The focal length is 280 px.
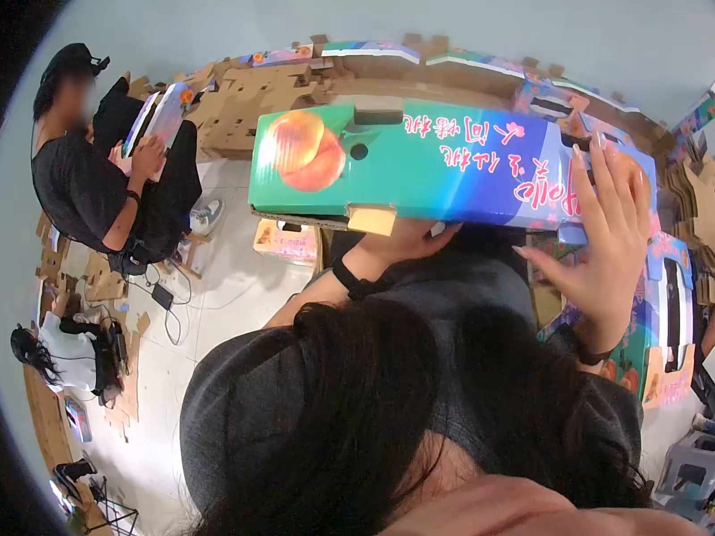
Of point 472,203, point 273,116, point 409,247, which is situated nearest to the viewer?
point 472,203

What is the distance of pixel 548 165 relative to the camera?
0.168 metres

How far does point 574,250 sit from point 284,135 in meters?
0.272

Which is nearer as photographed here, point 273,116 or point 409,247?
point 273,116

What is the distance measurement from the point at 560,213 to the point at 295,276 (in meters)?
0.950

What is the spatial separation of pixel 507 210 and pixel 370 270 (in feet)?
0.734

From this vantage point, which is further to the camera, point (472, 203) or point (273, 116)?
point (273, 116)

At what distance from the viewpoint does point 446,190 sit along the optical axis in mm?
191

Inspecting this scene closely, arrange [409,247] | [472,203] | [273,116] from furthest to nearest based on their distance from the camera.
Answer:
[409,247] → [273,116] → [472,203]

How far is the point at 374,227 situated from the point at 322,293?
196 mm

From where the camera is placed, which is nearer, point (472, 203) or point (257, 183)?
point (472, 203)

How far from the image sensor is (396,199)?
199 mm

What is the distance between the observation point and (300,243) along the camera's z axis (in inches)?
33.12

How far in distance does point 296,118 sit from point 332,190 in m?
0.075

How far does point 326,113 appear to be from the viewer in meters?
0.200

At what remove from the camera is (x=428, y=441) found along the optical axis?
0.518ft

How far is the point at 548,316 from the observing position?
43.2 cm

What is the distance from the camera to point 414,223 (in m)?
0.348

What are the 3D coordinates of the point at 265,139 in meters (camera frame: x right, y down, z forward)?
(-0.085, -0.112, 0.215)

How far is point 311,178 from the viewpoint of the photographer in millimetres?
210

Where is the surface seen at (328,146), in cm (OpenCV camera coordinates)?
(-2.5, -9.7, 20.3)

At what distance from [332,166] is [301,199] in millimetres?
37

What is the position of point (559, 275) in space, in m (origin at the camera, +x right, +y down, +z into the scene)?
(0.182, 0.008, 0.200)
